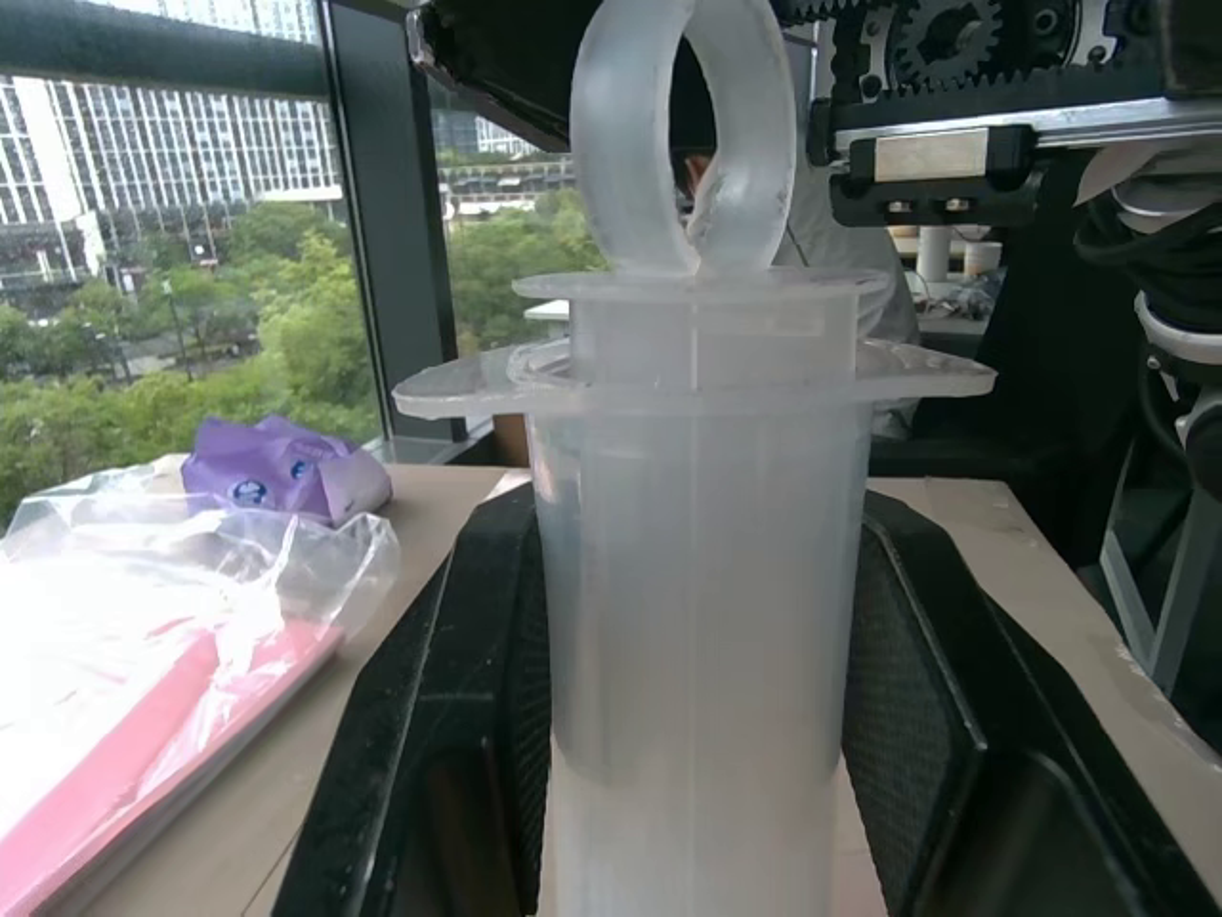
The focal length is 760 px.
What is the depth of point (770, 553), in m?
0.07
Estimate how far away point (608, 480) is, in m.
0.07
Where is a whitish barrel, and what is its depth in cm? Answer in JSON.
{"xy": [697, 575], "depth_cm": 7.3}
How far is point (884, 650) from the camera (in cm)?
7.3
